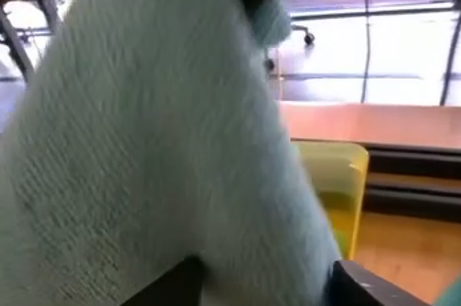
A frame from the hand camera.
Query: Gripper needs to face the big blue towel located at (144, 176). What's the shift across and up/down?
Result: 3.1 cm to the left, 2.7 cm up
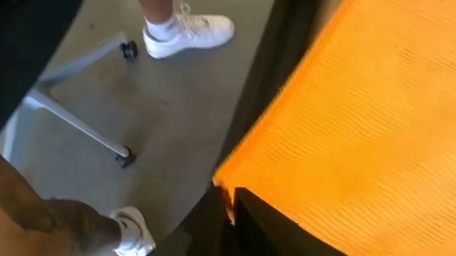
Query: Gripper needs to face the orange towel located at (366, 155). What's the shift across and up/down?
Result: 5.3 cm to the right, 1.3 cm up
